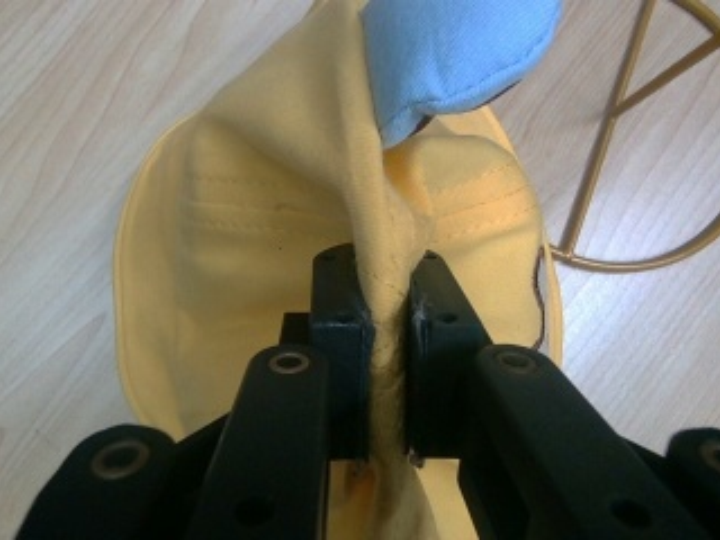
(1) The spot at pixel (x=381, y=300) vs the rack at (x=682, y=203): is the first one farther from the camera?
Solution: Nope.
